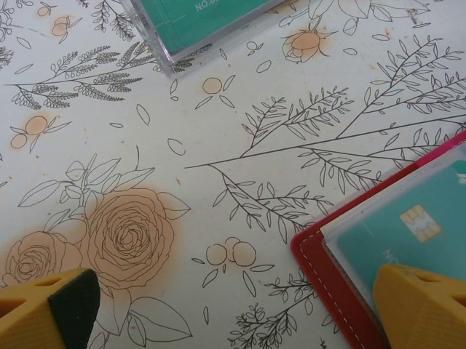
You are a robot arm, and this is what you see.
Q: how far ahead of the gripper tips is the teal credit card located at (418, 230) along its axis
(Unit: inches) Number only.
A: 0.4
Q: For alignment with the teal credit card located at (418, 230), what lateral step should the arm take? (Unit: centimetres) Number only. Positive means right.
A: 6.2
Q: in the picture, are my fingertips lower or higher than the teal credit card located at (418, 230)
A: lower
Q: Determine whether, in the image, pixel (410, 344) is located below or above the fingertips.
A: below
